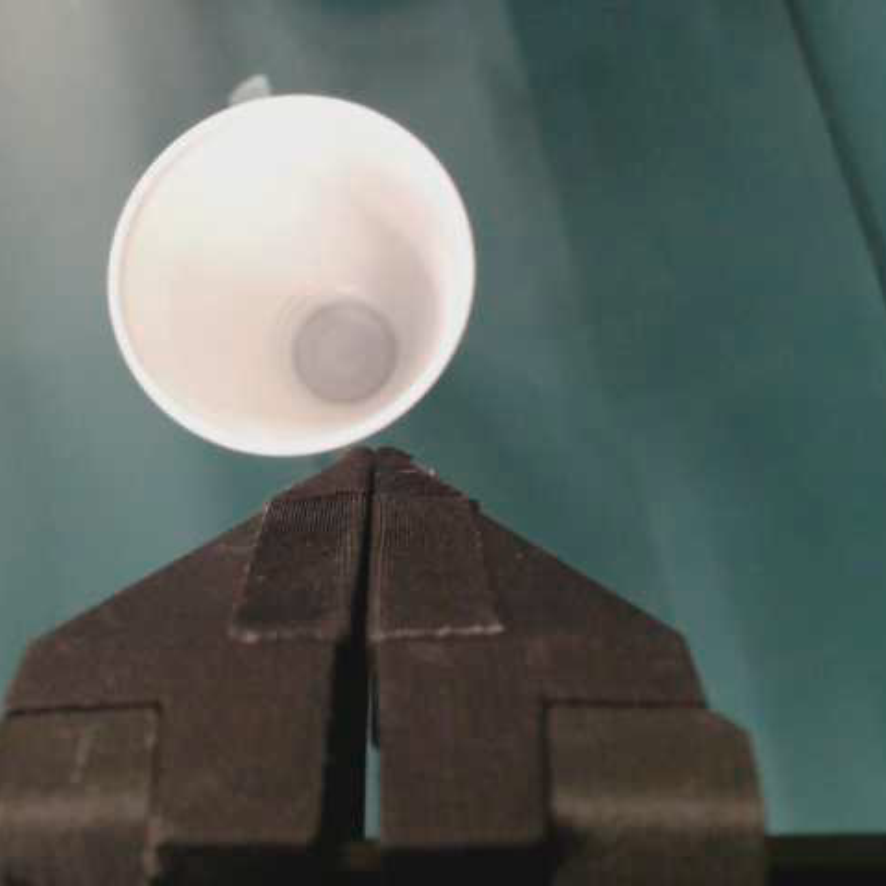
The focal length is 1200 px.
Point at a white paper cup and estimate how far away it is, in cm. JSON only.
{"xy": [294, 275], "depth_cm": 31.5}
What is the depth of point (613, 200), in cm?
32.7
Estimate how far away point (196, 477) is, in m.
0.328
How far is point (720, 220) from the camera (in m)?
0.323
